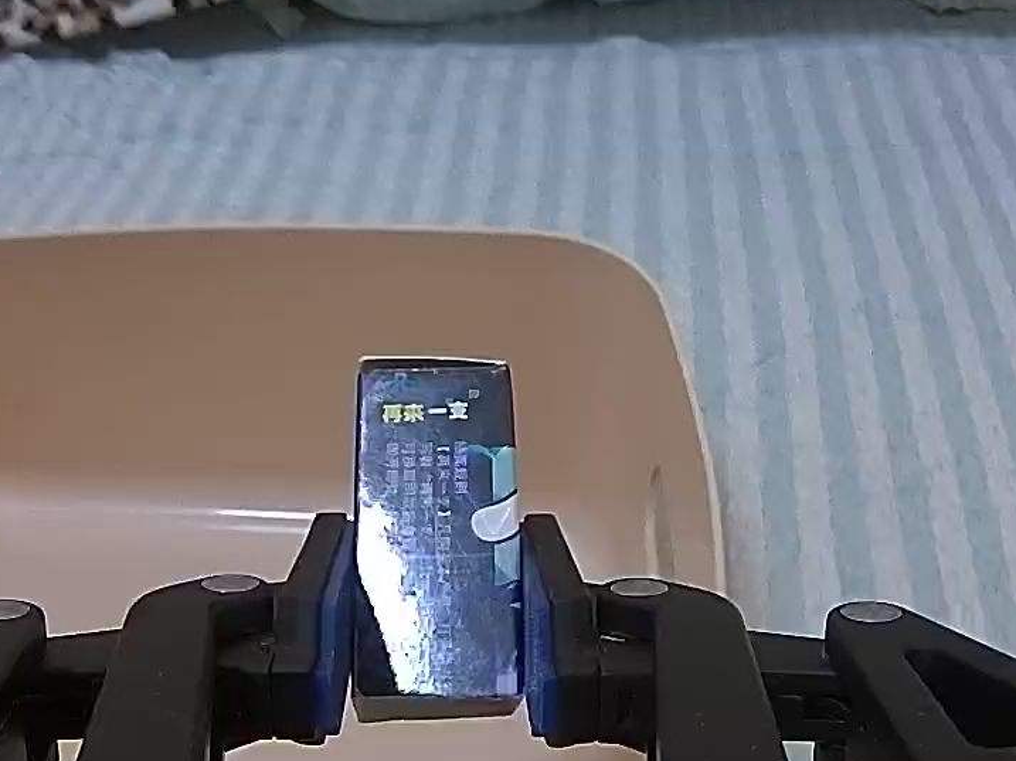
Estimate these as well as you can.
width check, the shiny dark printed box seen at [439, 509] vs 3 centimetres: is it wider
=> No
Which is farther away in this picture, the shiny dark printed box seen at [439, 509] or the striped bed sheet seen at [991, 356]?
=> The striped bed sheet
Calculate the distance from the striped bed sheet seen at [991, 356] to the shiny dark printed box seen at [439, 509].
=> 35.0 centimetres
